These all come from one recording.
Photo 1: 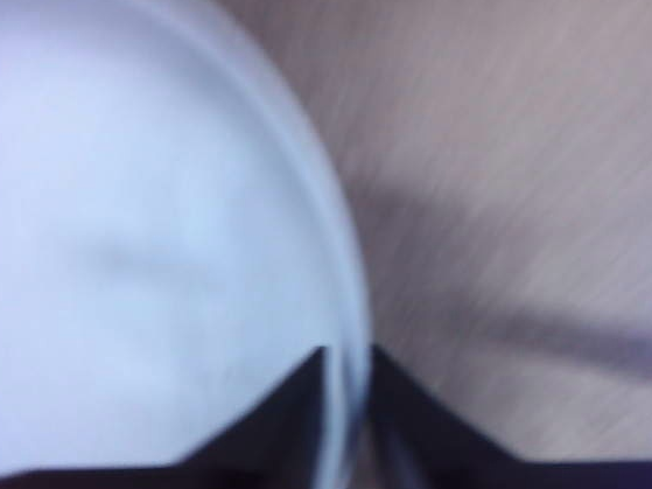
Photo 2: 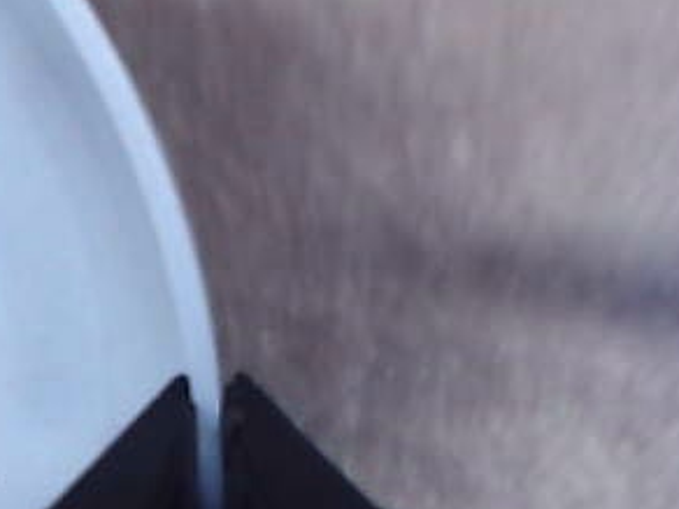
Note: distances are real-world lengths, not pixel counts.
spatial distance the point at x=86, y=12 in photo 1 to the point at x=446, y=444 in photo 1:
14.0 centimeters.
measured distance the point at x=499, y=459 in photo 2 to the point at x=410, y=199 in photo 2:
4.1 centimeters.
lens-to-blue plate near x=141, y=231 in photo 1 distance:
15.4 centimeters.
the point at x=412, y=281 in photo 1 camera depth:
14.2 centimeters.
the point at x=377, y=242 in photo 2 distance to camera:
16.0 centimeters.
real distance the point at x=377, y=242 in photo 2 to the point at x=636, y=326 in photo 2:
3.7 centimeters.
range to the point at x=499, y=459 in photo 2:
16.3 centimeters.
